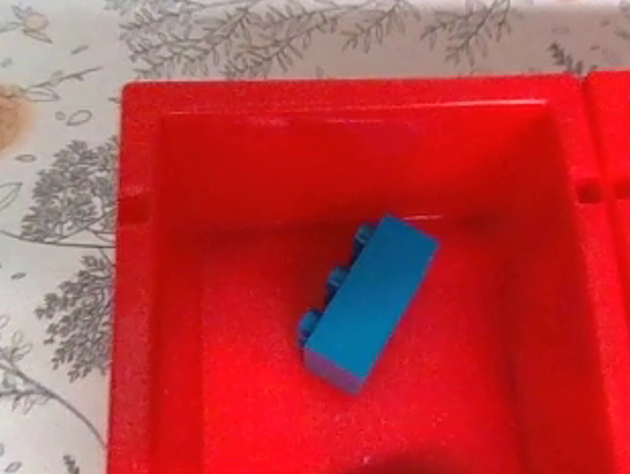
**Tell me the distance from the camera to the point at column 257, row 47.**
29.9 cm

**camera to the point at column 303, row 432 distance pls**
24.7 cm

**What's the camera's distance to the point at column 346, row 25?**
30.3 cm

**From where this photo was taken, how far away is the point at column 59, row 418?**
25.2 cm

